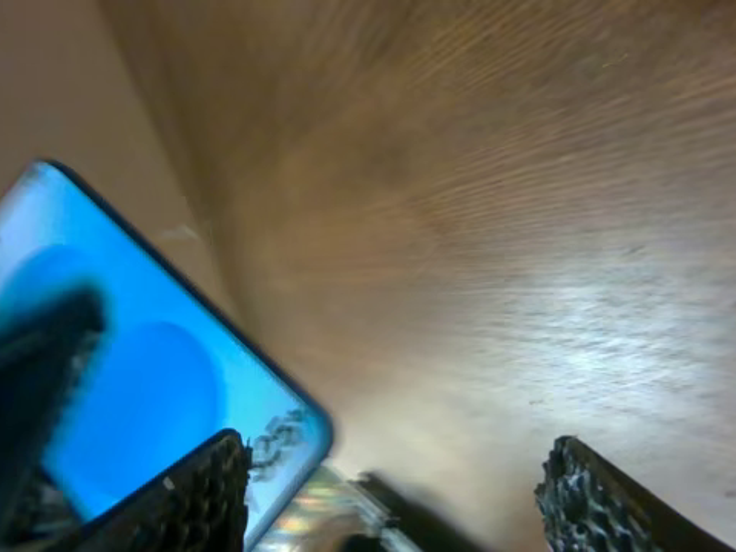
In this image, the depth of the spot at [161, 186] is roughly 79 cm.
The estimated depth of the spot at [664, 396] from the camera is 15 cm.
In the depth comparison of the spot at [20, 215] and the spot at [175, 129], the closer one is the spot at [20, 215].
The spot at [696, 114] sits 11 cm from the camera.
